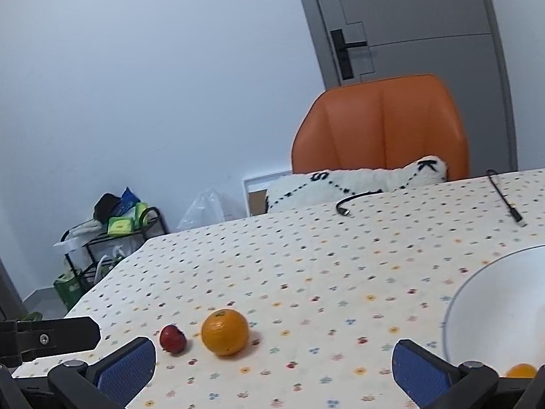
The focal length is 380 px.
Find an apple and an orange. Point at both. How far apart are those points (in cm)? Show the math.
Apple: at (173, 340), depth ≈ 31.6 cm
Orange: at (226, 331), depth ≈ 29.3 cm
Offset in the image plane ≈ 5.3 cm
Depth offset = 31.6 − 29.3 = 2.3 cm
Straight-line distance = √(offset in the image plane² + depth offset²) = √(5.3² + 2.3²) = 5.8 cm
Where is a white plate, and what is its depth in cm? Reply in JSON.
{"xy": [500, 315], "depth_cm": 22.7}
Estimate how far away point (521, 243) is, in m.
0.324
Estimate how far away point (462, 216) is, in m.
0.417
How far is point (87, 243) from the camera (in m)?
1.968
